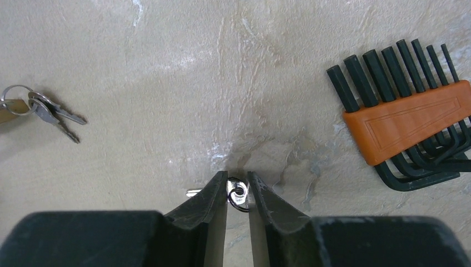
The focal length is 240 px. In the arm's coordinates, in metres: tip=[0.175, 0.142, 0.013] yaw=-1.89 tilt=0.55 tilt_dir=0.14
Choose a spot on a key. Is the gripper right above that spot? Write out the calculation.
Key: pixel (36, 95)
Going straight down, the gripper lands at: (239, 175)
Error right in the image ≈ -0.137 m
Error up in the image ≈ 0.047 m
Image right, in the arm's axes = (cos(yaw), sin(yaw)) = (cos(-1.89), sin(-1.89)) = (-0.314, -0.949)
Image up, in the arm's axes = (-sin(yaw), cos(yaw)) = (0.949, -0.314)
Move = error right × image right + error up × image up = -0.137 × (-0.314, -0.949) + 0.047 × (0.949, -0.314) = (0.088, 0.115) m
New position = tip + move = (0.175, 0.142) + (0.088, 0.115) = (0.263, 0.257) m
Length of the move = √(0.088² + 0.115²) = 0.145 m
Lined up (within 0.02 m)? 0.145 ≥ 0.02, so no
